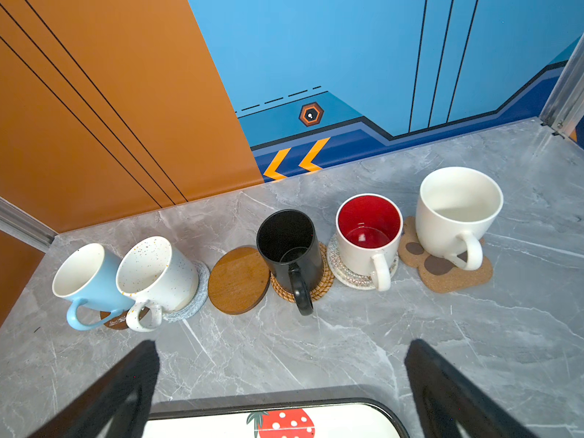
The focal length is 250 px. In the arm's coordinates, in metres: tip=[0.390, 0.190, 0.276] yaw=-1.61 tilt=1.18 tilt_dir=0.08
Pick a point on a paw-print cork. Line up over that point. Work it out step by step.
Paw-print cork: pixel (447, 276)
Going straight down, the gripper lands at: (343, 402)
Offset right in the image ≈ 0.160 m
Offset up in the image ≈ 0.126 m
Image right, in the arm's axes = (cos(yaw), sin(yaw)) = (cos(-1.61), sin(-1.61)) = (-0.039, -0.999)
Image up, in the arm's axes = (-sin(yaw), cos(yaw)) = (0.999, -0.039)
Move = offset right * image right + offset up * image up = 0.160 * (-0.039, -0.999) + 0.126 * (0.999, -0.039) = (0.120, -0.165) m
Target = tip + move = (0.390, 0.190) + (0.120, -0.165) = (0.510, 0.025) m
Length of the move = sqrt(0.120^2 + (-0.165)^2) = 0.204 m
Lined up before moving (within 0.02 m)? 0.204 >= 0.02, so no
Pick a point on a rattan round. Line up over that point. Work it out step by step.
Rattan round: pixel (324, 282)
Going straight down, the gripper lands at: (343, 402)
Offset right in the image ≈ -0.008 m
Offset up in the image ≈ 0.141 m
Image right, in the arm's axes = (cos(yaw), sin(yaw)) = (cos(-1.61), sin(-1.61)) = (-0.039, -0.999)
Image up, in the arm's axes = (-sin(yaw), cos(yaw)) = (0.999, -0.039)
Move = offset right * image right + offset up * image up = -0.008 * (-0.039, -0.999) + 0.141 * (0.999, -0.039) = (0.141, 0.002) m
Target = tip + move = (0.390, 0.190) + (0.141, 0.002) = (0.531, 0.192) m
Length of the move = sqrt(0.141^2 + 0.002^2) = 0.141 m
Lined up before moving (within 0.02 m)? 0.141 >= 0.02, so no
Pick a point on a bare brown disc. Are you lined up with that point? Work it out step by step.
Bare brown disc: pixel (239, 280)
Going straight down, the gripper lands at: (343, 402)
Offset right in the image ≈ -0.147 m
Offset up in the image ≈ 0.159 m
Image right, in the arm's axes = (cos(yaw), sin(yaw)) = (cos(-1.61), sin(-1.61)) = (-0.039, -0.999)
Image up, in the arm's axes = (-sin(yaw), cos(yaw)) = (0.999, -0.039)
Move = offset right * image right + offset up * image up = -0.147 * (-0.039, -0.999) + 0.159 * (0.999, -0.039) = (0.165, 0.141) m
Target = tip + move = (0.390, 0.190) + (0.165, 0.141) = (0.555, 0.331) m
Length of the move = sqrt(0.165^2 + 0.141^2) = 0.217 m
Lined up (within 0.02 m)? 0.217 >= 0.02, so no
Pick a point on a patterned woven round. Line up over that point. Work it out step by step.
Patterned woven round: pixel (345, 273)
Going straight down, the gripper lands at: (343, 402)
Offset right in the image ≈ 0.026 m
Offset up in the image ≈ 0.148 m
Image right, in the arm's axes = (cos(yaw), sin(yaw)) = (cos(-1.61), sin(-1.61)) = (-0.039, -0.999)
Image up, in the arm's axes = (-sin(yaw), cos(yaw)) = (0.999, -0.039)
Move = offset right * image right + offset up * image up = 0.026 * (-0.039, -0.999) + 0.148 * (0.999, -0.039) = (0.147, -0.032) m
Target = tip + move = (0.390, 0.190) + (0.147, -0.032) = (0.537, 0.158) m
Length of the move = sqrt(0.147^2 + (-0.032)^2) = 0.150 m
Lined up before moving (within 0.02 m)? 0.150 >= 0.02, so no
